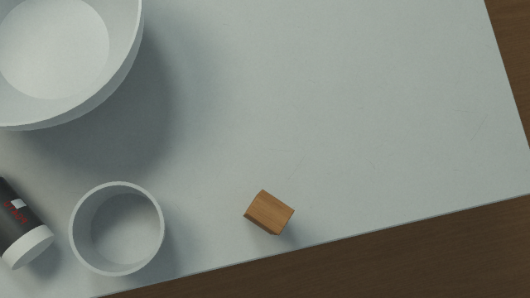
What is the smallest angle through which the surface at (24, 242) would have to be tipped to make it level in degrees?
15 degrees
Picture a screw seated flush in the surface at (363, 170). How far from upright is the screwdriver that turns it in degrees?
0 degrees
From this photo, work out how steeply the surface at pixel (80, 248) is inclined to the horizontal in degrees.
85 degrees
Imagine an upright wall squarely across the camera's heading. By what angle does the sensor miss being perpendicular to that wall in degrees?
10 degrees
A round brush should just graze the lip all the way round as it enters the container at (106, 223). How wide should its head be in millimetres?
84 mm
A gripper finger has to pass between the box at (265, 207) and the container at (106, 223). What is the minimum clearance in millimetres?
80 mm
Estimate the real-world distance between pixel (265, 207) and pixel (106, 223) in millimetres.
184 mm
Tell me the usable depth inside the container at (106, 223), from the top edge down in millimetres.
50 mm
